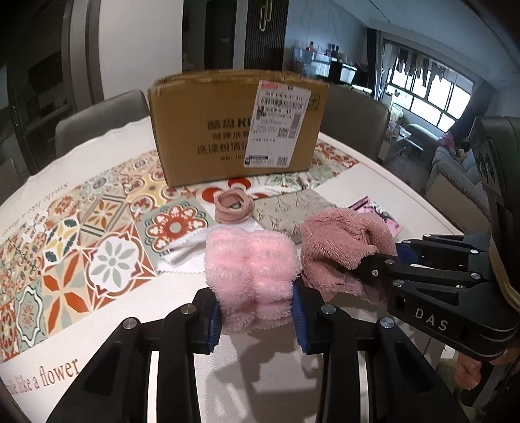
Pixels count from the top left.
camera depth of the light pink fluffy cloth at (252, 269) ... 97 mm
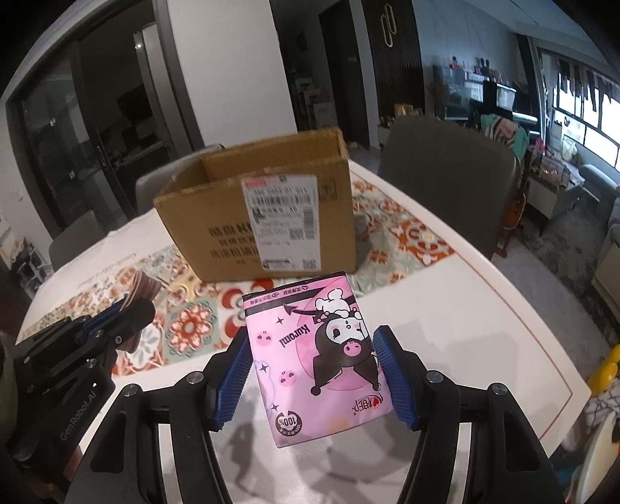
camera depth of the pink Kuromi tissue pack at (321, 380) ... 84 mm
